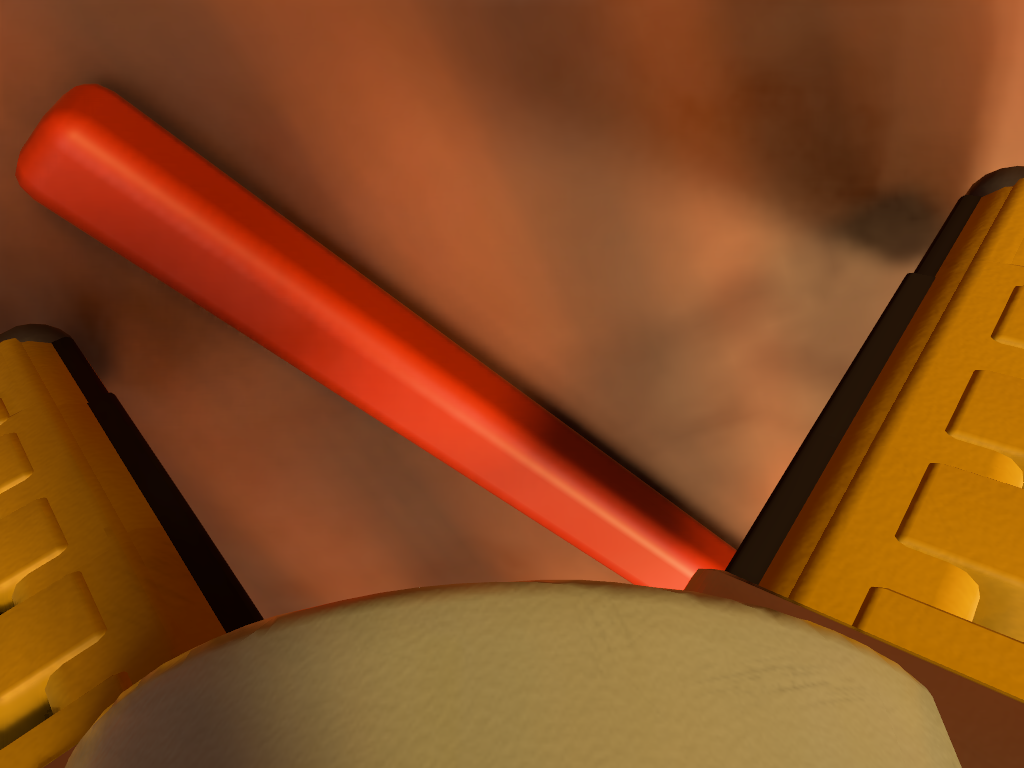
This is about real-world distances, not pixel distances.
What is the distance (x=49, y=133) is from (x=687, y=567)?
0.383 ft

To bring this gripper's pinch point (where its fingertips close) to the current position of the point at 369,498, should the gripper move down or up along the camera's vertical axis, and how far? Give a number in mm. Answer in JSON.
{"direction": "down", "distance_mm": 27}

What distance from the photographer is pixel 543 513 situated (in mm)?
140

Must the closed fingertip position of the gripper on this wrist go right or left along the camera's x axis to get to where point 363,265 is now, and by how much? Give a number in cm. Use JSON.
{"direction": "left", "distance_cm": 2.1}

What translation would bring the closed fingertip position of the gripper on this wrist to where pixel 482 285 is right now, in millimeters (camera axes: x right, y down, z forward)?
(-4, -9, 8)

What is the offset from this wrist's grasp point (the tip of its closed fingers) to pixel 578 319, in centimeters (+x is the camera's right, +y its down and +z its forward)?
(1.1, -0.4, 1.3)

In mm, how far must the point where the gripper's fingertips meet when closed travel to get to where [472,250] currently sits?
15

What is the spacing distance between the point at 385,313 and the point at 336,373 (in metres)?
0.01

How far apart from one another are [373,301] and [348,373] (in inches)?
0.42

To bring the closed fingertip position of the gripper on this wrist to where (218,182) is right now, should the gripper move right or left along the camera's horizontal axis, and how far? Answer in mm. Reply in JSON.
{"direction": "left", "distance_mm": 37}

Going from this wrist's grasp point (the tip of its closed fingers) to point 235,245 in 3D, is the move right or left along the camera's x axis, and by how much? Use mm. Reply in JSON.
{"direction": "left", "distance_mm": 34}

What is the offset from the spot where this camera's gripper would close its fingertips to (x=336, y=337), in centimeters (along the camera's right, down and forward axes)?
(-2.3, 0.0, -0.3)

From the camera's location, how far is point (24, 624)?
0.238ft

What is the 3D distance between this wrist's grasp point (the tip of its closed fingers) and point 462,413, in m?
0.01

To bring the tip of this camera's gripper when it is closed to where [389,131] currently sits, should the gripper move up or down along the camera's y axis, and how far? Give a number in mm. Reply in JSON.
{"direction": "up", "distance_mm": 27}

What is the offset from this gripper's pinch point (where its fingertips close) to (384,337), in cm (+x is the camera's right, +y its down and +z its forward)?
(-1.7, -0.1, 0.0)

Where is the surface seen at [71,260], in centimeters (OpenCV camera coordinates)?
(-6.4, -1.8, 12.3)

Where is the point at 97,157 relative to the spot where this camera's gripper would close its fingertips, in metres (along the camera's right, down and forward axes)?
(-0.047, -0.020, -0.020)

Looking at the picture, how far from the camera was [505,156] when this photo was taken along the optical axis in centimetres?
11.3

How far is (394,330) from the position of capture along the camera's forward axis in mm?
120
